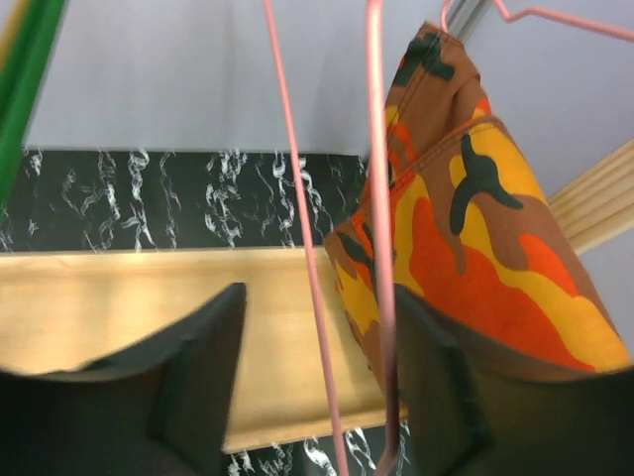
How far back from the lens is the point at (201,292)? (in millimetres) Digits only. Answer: 517
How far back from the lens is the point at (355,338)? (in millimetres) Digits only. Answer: 504
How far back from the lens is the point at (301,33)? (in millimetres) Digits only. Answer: 477
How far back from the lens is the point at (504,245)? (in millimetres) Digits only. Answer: 254
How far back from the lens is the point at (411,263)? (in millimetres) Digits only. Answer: 331
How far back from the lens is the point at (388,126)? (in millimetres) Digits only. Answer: 354
